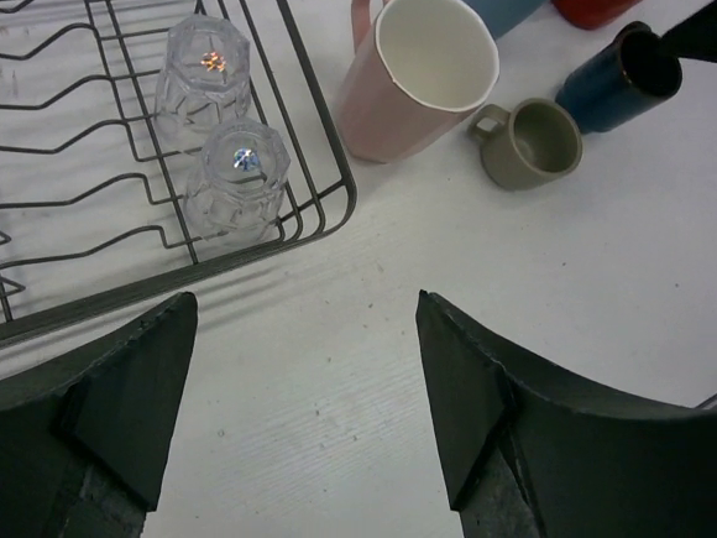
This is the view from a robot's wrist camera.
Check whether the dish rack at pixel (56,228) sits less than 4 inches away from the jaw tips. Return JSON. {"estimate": false}
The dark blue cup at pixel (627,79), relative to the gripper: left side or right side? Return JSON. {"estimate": "right"}
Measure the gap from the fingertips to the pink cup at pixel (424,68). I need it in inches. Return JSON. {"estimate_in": 9.7}
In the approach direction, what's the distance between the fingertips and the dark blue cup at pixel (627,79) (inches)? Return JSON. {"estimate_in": 10.4}
